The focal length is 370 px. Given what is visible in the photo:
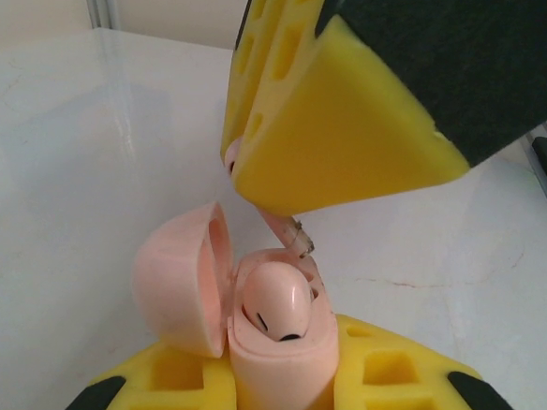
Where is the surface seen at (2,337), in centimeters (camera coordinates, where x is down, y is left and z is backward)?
(6.6, 13.5, -18.5)

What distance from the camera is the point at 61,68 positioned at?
493mm

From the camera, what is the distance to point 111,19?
71.2 centimetres

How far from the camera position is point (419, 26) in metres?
0.049

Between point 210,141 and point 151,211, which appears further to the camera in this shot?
point 210,141

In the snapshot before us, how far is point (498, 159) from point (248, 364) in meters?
0.402

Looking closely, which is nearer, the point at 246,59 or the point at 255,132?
the point at 255,132

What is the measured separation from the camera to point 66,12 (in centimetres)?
65.4

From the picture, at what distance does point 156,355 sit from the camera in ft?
0.230

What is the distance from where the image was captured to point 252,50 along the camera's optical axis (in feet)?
0.286

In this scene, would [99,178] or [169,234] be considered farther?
[99,178]

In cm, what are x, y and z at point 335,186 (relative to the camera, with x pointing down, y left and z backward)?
(-0.3, -1.1, -6.7)

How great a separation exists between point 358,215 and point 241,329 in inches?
8.99

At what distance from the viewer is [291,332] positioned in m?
0.064

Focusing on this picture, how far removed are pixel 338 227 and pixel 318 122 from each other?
22.0cm

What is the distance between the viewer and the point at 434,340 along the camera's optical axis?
0.200m

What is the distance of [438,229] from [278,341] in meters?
0.246

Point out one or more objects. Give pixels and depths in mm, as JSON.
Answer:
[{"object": "tiny pale pink stemmed earbud", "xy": [289, 232], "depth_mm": 81}]
